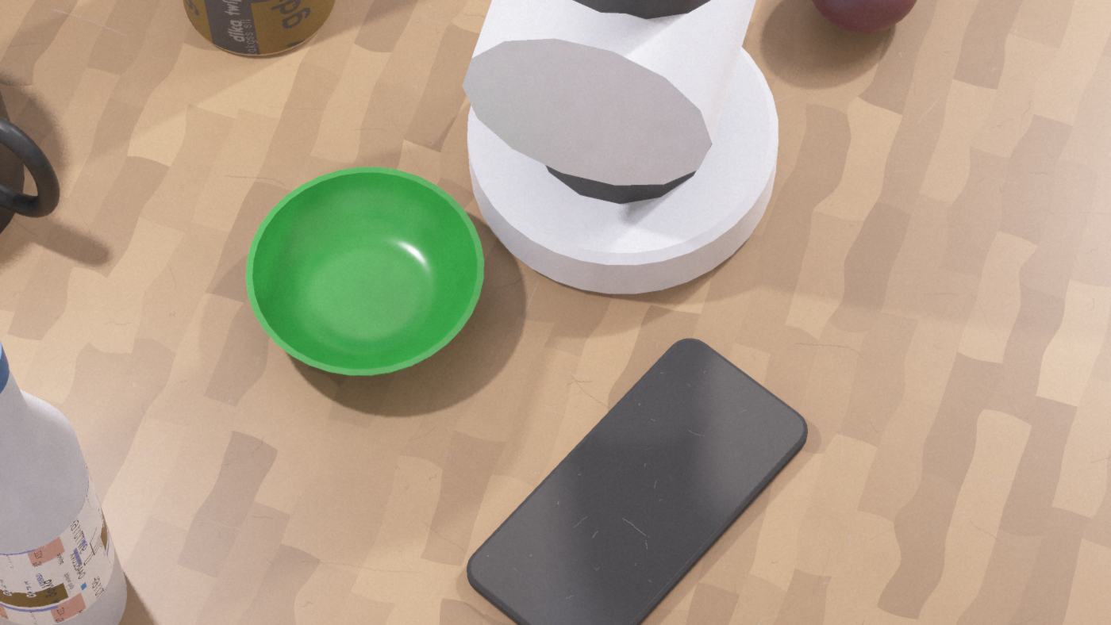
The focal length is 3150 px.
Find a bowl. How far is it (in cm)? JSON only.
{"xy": [364, 271], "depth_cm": 143.9}
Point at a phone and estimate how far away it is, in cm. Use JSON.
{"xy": [640, 495], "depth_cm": 137.9}
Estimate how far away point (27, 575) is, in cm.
127.3
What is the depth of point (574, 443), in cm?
140.0
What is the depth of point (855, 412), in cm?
140.5
